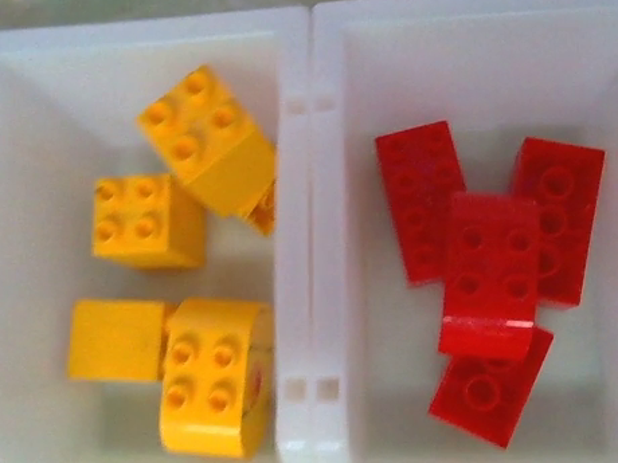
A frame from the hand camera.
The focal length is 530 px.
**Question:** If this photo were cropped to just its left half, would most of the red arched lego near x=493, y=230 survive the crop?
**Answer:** no

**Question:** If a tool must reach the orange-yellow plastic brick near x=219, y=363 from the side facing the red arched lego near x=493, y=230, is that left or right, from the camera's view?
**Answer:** right

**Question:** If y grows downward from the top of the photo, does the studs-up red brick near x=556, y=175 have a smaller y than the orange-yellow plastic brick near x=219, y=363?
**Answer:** yes

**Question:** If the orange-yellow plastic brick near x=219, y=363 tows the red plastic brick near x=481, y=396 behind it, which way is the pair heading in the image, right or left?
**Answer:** left

